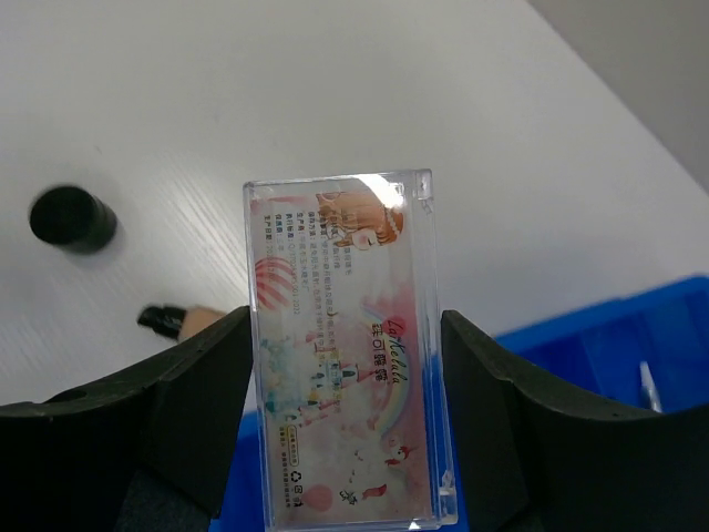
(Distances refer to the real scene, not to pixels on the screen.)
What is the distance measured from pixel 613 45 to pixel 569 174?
0.119 metres

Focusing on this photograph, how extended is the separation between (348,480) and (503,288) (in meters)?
0.247

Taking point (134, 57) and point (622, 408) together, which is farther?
point (134, 57)

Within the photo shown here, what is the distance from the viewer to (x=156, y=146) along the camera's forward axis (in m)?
0.346

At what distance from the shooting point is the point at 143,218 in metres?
0.333

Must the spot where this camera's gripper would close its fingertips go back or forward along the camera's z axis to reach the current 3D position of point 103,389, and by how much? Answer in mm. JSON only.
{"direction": "back", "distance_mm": 71}

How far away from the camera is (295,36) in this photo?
378 mm

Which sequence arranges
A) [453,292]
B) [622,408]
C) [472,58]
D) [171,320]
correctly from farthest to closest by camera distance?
[472,58] → [453,292] → [171,320] → [622,408]

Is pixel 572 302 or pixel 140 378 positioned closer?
pixel 140 378

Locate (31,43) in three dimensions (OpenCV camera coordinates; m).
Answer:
(-0.273, -0.180, 0.353)

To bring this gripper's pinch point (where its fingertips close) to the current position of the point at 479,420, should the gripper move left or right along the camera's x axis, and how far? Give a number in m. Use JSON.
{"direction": "right", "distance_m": 0.032}

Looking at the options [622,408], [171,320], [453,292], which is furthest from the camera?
[453,292]

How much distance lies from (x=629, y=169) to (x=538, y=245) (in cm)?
11.7

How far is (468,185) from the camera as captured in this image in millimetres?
366

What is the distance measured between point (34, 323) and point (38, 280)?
31 millimetres

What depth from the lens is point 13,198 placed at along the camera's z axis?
327 millimetres

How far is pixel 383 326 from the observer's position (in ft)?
0.454

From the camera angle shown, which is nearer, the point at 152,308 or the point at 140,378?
the point at 140,378

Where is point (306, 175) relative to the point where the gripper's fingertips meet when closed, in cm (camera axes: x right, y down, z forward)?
(-4.1, -9.0, 20.4)

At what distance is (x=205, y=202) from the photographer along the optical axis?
0.341 meters

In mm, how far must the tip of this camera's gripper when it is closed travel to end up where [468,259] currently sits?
224

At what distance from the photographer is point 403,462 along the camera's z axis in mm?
140

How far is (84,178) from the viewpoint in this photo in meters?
0.335

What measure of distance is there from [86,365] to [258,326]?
243 mm

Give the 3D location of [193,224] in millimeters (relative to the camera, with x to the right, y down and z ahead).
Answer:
(-133, -30, 337)

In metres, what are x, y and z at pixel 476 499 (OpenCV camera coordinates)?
(0.026, 0.054, 0.099)

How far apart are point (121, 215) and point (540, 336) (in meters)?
0.312
